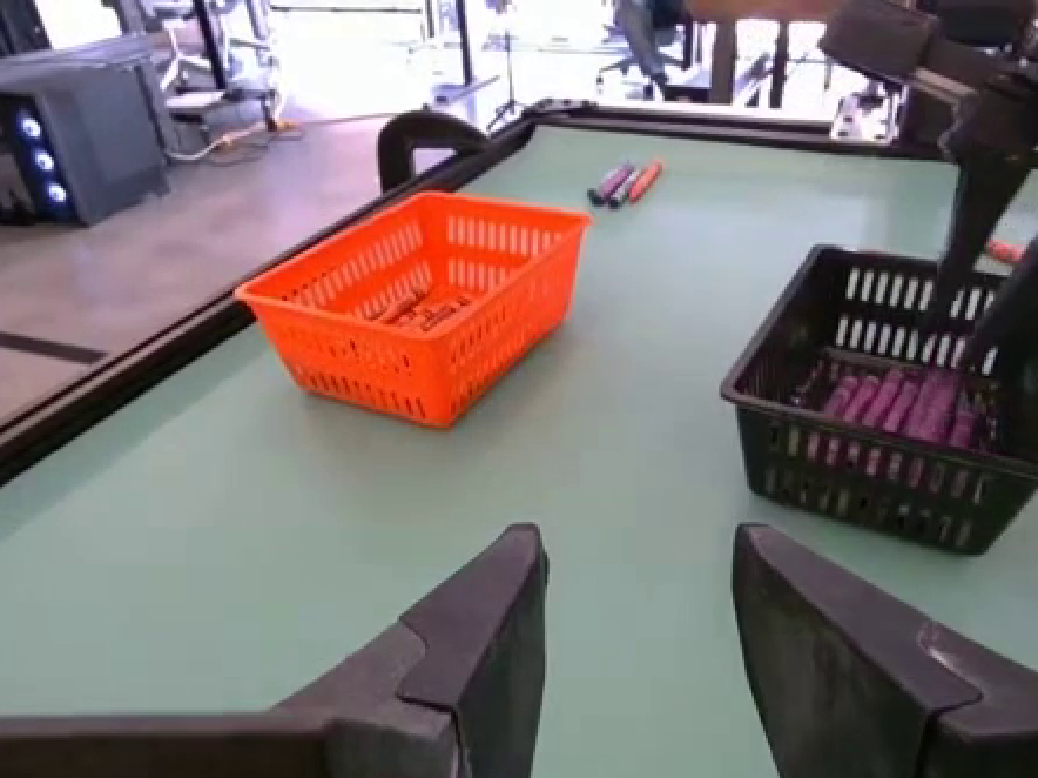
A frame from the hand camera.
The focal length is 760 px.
Is the orange bin at <416, 309> more than 260 mm wide, edge to edge? no
Along the viewing direction, how far away is the black bin at <891, 480> in mm? A rough figure will do. Digits only. 280
Give me the depth of the orange bin at <416, 309>. (in mm) A rough figure will do. Digits only. 457
